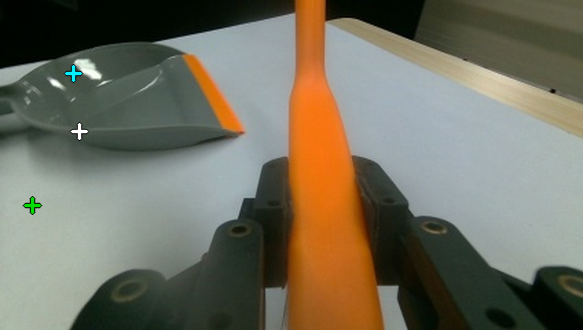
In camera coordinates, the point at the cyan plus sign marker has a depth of 276 millimeters.
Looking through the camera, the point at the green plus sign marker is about 184 millimeters away.
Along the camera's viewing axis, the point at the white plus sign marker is 193 millimeters out.
